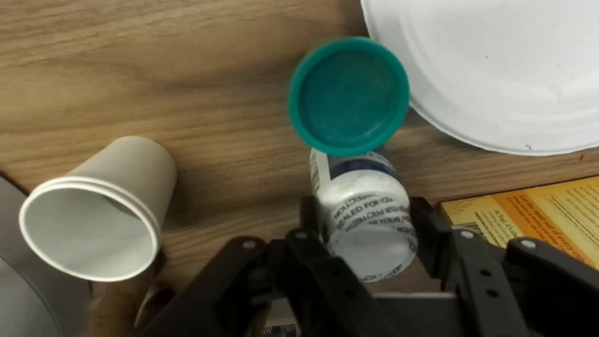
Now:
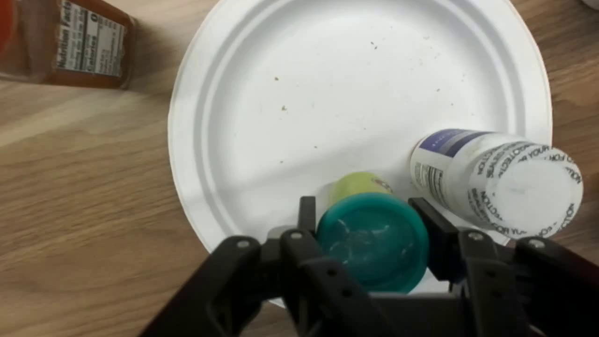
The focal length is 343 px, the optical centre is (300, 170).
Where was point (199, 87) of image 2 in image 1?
out of view
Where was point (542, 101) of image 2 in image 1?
out of view
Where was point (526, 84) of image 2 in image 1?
out of view
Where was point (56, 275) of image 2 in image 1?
[166, 63]
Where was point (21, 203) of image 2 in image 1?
out of view
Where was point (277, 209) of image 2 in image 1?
[454, 13]
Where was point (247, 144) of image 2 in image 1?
out of view
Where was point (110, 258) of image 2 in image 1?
[234, 49]
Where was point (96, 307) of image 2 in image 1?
[208, 109]
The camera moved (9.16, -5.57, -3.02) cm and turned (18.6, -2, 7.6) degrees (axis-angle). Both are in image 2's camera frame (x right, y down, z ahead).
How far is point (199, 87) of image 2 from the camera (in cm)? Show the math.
Match in image 1: out of view, so can't triangulate
Estimated depth ≈ 18.7 cm
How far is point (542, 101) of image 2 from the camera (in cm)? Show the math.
Match in image 1: out of view, so can't triangulate
Estimated depth ≈ 19.5 cm
